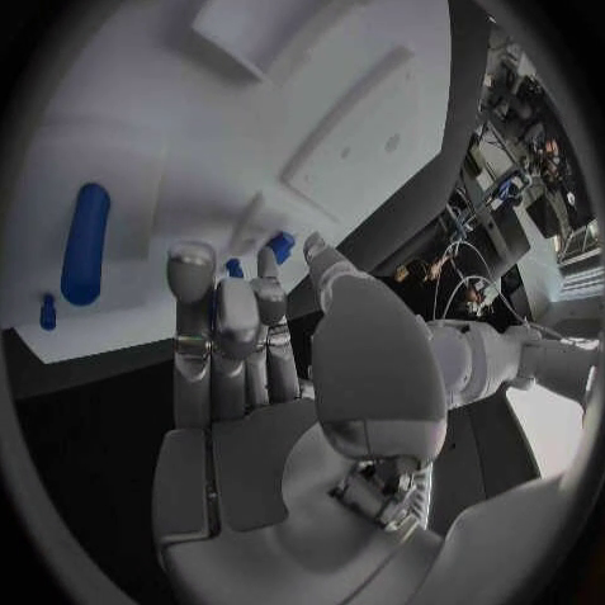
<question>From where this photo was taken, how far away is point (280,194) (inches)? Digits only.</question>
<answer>4.5</answer>
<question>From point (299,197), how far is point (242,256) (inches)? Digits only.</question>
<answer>2.7</answer>
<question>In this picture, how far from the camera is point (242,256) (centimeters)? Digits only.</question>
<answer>15.2</answer>
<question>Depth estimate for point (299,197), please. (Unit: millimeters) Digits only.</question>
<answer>127</answer>
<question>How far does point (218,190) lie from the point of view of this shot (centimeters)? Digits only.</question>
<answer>8.6</answer>
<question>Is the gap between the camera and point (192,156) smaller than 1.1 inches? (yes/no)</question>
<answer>No</answer>
